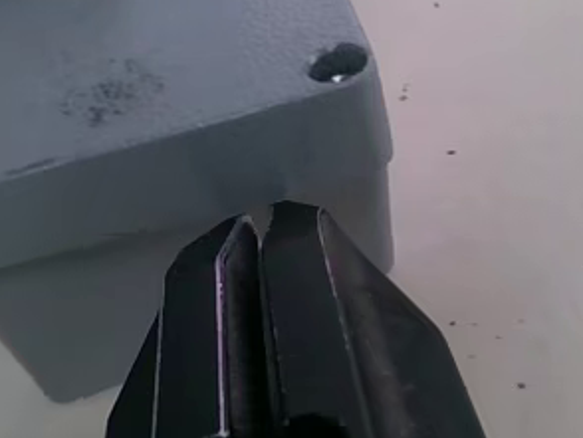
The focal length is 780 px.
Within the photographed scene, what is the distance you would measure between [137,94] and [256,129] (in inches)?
0.67

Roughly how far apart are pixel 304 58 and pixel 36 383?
0.235 ft

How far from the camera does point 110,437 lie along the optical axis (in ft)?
0.229

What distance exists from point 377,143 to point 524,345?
0.043 metres

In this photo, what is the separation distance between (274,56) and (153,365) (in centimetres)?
4.3

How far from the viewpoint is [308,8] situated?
105 millimetres

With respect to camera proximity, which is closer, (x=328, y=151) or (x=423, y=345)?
(x=423, y=345)

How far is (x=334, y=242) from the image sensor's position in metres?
0.090

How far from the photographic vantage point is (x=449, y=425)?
6.5 centimetres

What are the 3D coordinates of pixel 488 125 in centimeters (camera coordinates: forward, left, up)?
(15.3, -3.7, 1.8)

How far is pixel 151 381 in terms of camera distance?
74 millimetres

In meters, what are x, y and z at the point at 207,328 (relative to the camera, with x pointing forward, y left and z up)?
(0.079, 0.008, -0.011)

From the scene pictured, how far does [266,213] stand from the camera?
104mm

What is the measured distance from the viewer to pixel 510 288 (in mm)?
129

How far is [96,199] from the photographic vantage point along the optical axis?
97 mm

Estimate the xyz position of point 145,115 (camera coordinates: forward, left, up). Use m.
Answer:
(0.095, 0.018, 0.013)

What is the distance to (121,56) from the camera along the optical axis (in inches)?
4.17

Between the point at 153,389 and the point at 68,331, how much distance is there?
0.049 meters

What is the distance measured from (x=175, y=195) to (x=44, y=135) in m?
0.018
